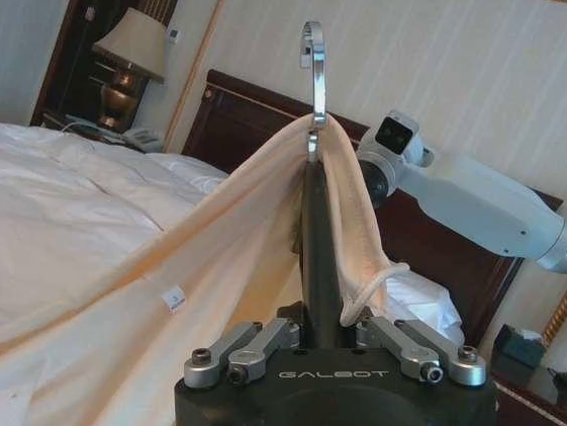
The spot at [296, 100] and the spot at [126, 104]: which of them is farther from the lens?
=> the spot at [126, 104]
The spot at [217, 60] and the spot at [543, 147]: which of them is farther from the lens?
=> the spot at [217, 60]
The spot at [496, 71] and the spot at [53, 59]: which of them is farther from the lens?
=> the spot at [53, 59]
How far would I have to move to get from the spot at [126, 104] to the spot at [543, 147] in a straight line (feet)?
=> 7.5 feet
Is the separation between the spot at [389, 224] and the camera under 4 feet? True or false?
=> false
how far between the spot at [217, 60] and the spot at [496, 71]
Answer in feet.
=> 5.1 feet
